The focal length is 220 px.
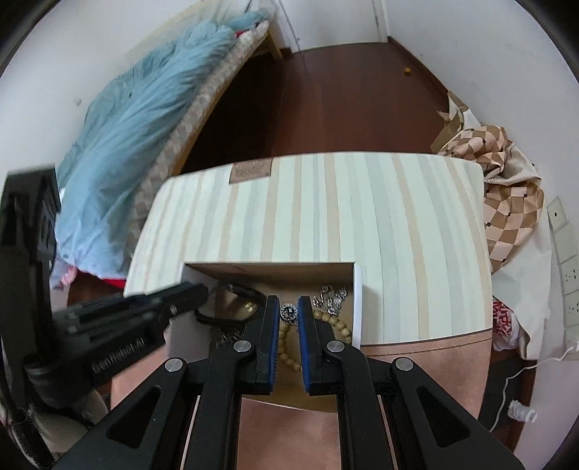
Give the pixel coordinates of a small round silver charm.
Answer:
(288, 312)

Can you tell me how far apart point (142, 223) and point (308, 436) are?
530 mm

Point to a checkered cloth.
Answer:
[506,203]

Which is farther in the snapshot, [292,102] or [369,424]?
[292,102]

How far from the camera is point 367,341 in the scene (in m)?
0.200

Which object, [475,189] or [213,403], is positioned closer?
[213,403]

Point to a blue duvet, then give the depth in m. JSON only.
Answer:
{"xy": [144, 119], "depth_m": 0.417}

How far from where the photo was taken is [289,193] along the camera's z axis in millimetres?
298

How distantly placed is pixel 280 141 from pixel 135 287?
924 mm

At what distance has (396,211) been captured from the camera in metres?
0.242

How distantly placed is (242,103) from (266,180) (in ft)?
4.386

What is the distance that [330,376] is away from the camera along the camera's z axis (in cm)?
6.4

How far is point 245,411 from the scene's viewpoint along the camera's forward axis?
20.3cm

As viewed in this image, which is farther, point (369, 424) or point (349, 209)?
point (349, 209)

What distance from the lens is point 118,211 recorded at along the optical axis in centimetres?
36.8

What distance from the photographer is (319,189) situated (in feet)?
0.938

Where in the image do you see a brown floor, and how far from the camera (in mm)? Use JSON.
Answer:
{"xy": [356, 102], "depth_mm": 981}

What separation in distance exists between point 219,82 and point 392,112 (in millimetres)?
824

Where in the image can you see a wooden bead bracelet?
[336,322]

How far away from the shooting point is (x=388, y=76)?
1.020 metres

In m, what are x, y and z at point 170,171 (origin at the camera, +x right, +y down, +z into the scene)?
(-0.316, -0.198, 0.517)

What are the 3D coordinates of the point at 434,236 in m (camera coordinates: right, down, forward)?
(0.168, -0.010, 0.216)

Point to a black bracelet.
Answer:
(235, 290)
